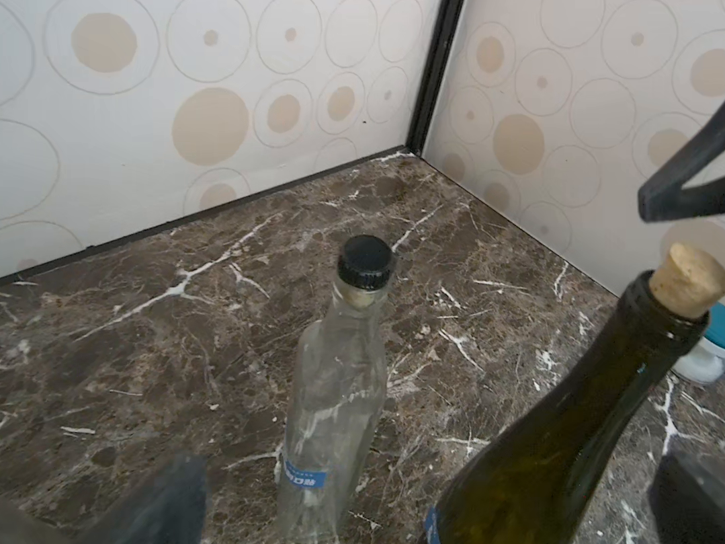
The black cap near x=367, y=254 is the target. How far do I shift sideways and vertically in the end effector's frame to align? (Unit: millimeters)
left: 30 mm, down: 30 mm
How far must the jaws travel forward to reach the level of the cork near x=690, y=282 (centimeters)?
6.2 cm
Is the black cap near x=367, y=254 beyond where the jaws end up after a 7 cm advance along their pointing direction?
yep
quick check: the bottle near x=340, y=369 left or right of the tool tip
left
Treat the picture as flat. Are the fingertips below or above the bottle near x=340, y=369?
below
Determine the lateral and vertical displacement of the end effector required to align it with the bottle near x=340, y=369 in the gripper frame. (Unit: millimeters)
left: 49 mm, down: 97 mm
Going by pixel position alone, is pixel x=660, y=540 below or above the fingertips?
below
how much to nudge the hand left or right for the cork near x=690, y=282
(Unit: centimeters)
right: 8.6 cm
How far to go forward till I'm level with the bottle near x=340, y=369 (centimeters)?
12.9 cm
